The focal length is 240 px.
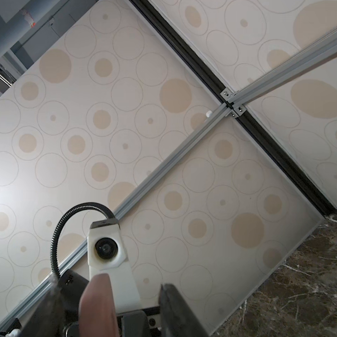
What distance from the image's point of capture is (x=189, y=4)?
64.5 cm

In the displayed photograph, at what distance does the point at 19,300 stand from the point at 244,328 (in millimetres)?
648

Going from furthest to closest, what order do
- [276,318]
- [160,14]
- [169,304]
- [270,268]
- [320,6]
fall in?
[270,268] > [160,14] > [276,318] > [320,6] > [169,304]

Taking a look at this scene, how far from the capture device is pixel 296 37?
1.718 ft

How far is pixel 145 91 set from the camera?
762 millimetres

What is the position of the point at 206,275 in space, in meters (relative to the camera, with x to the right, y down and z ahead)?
(0.109, 0.311, 0.794)

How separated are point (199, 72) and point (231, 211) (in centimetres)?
42.5

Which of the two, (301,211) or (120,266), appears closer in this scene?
(120,266)

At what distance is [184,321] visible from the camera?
2.99 inches

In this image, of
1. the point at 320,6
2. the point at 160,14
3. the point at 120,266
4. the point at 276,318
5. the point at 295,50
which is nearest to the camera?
the point at 120,266

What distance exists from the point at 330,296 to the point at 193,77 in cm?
62.7

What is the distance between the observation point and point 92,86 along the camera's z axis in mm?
723

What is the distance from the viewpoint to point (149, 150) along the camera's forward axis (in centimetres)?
76.1

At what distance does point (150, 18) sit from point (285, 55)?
16.38 inches

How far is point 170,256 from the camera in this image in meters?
0.77

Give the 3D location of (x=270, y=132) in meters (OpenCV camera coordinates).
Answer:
(0.295, -0.104, 0.809)

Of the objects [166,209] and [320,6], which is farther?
[166,209]

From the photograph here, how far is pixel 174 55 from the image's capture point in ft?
2.58

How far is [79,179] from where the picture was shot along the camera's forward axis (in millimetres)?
707

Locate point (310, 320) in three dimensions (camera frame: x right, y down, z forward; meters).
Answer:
(0.292, 0.307, 0.601)

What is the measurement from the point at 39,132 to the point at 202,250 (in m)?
0.63

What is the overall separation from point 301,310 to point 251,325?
0.410 feet

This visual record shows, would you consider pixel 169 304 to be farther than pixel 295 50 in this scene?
No
